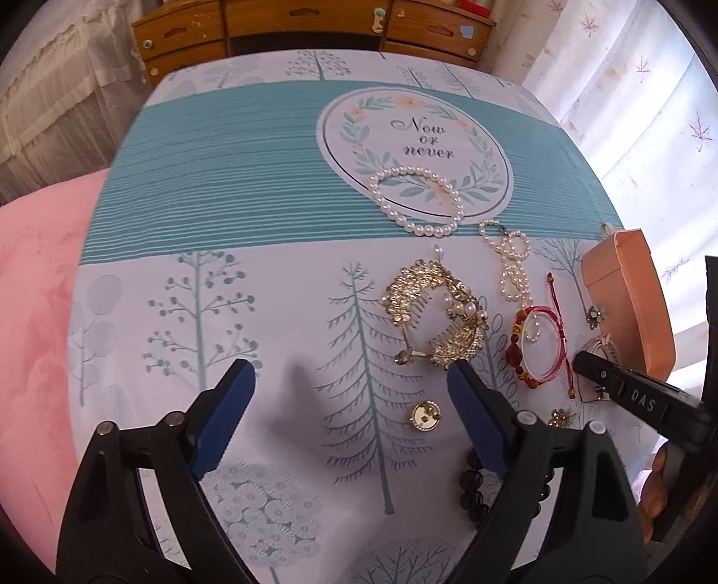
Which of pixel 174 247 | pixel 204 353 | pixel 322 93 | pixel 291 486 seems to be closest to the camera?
pixel 291 486

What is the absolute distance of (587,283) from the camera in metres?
0.200

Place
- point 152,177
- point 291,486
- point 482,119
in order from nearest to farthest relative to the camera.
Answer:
point 291,486 → point 152,177 → point 482,119

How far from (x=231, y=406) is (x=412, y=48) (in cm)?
99.7

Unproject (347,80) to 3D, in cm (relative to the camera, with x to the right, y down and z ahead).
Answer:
(-0.5, -24.7, 27.2)

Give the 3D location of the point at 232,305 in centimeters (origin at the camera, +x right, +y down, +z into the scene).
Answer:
(-7.5, 1.4, 16.1)

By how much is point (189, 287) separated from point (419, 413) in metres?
0.166

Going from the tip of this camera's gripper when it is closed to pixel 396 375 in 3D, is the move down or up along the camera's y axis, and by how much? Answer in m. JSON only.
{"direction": "down", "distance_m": 0.021}

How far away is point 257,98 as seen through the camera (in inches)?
9.56

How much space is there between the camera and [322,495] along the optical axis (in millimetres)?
125

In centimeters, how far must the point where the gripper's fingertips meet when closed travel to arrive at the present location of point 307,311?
4.7

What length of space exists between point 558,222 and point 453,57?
817 millimetres

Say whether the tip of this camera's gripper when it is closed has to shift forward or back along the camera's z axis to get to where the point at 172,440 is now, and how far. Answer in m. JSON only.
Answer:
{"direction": "back", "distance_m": 0.074}

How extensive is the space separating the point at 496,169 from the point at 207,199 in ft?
0.888

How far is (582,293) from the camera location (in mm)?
198

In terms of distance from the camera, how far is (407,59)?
1.062 feet

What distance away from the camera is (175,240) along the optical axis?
173mm

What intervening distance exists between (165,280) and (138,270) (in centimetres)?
2.9

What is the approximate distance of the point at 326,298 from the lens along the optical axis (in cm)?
17.0

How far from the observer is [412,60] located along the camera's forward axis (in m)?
0.325

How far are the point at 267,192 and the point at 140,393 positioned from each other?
0.172 m

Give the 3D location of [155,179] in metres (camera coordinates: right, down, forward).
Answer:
(-0.178, -0.094, 0.191)

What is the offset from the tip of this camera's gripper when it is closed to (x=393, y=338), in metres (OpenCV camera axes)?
(0.026, 0.000, 0.034)

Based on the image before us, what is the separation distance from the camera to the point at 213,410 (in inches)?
2.91

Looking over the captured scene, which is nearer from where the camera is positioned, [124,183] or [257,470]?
[257,470]

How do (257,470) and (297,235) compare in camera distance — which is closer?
(257,470)

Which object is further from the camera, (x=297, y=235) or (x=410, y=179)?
(x=410, y=179)
